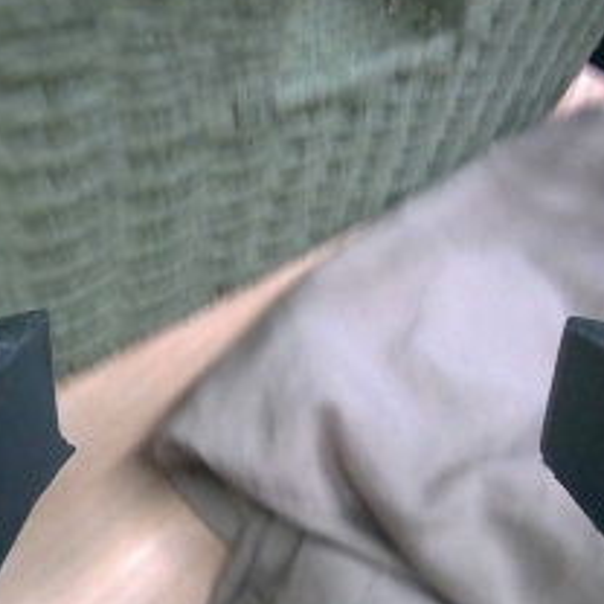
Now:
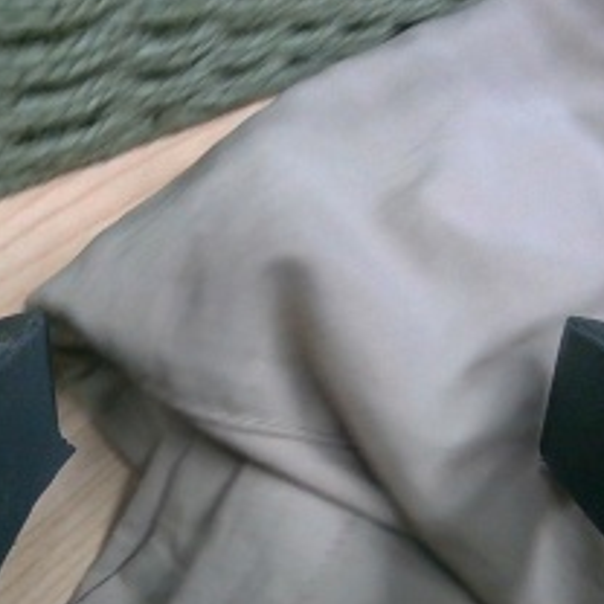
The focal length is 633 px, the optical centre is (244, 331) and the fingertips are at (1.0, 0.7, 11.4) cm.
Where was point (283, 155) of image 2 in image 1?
[311, 316]
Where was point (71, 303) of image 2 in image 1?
[191, 437]
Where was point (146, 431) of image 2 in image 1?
[235, 518]
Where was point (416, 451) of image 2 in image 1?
[419, 524]
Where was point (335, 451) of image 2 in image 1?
[364, 528]
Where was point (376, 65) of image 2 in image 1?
[375, 243]
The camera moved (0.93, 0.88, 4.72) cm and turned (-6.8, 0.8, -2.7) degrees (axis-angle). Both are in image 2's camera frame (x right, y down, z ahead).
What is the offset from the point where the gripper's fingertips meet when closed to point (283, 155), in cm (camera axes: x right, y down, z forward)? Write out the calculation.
In image 1: (311, 316)
Lens distortion: small
With the camera's turn undone = (311, 316) rotated by (6.8, -0.8, 2.7) degrees = (305, 243)
Shift in y = 243 - 155 = 88 px
Pixels from centre = 243 - 331 = -88 px
Depth = (focal length * move down - pixels from centre * move ahead) / shift = (633 * 0.88 - (-88) * 4.72) / 88 = (557.04 - (-415.36)) / 88 = 972.4 / 88 = 11.0 cm
Right of the camera = (x - centre x) * depth / focal length = (283 - 244) * 11.0 / 633 = 0.7 cm
Down from the camera = (y - centre y) * depth / focal length = (155 - 331) * 11.0 / 633 = -3.1 cm
Offset = (right, down, depth) - fingertips = (0.7, -3.1, 11.0) - (1.0, 0.7, 11.4) = (-0.3, -3.8, -0.4) cm
Between the fingers? no
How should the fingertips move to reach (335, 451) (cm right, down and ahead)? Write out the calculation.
In image 1: (364, 528)
Lens distortion: small
With the camera's turn undone = (364, 528) rotated by (6.8, -0.8, 2.7) degrees = (344, 453)
Shift in x = 344 - 335 = 9 px, too small to triangulate
Estimated depth ~ 9.2 cm
Right of the camera = (x - centre x) * depth / focal length = (335 - 244) * 9.2 / 633 = 1.3 cm
Down from the camera = (y - centre y) * depth / focal length = (451 - 331) * 9.2 / 633 = 1.7 cm
Offset = (right, down, depth) - fingertips = (1.3, 1.7, 9.2) - (1.0, 0.7, 11.4) = (0.3, 1.0, -2.2) cm
Between the fingers? yes
